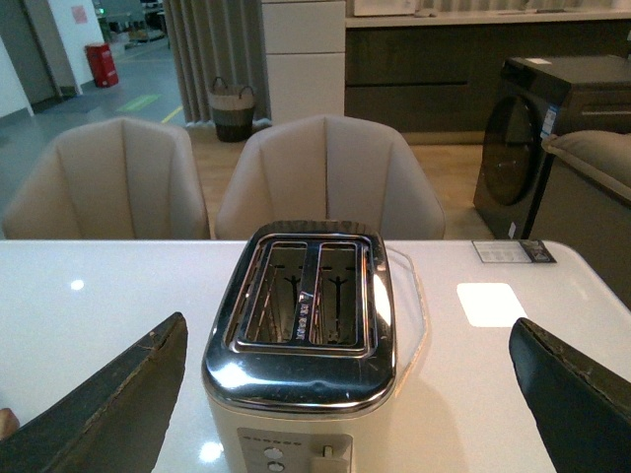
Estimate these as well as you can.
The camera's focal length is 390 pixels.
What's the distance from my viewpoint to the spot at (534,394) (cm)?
That's 8.9 cm.
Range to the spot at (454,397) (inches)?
Roughly 18.9 in from the viewpoint.
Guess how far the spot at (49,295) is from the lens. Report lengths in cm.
Estimated at 66.1 cm.
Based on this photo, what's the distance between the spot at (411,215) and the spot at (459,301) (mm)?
281 mm
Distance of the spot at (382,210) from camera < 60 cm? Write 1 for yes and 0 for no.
0
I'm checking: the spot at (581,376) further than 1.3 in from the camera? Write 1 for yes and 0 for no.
1
